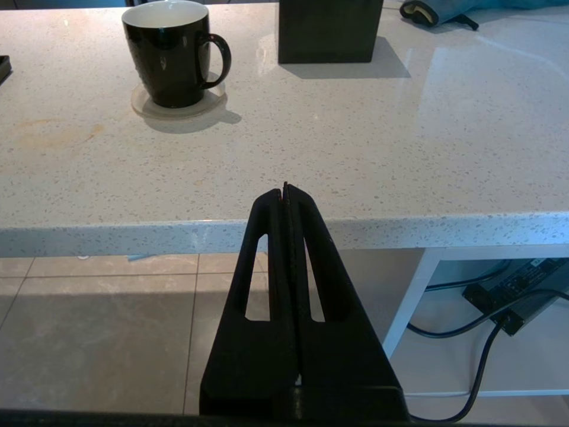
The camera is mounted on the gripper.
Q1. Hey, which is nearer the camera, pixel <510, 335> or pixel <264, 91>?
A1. pixel <264, 91>

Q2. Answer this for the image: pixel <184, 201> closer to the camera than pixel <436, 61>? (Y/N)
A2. Y

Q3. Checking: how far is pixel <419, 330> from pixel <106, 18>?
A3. 71.8 centimeters

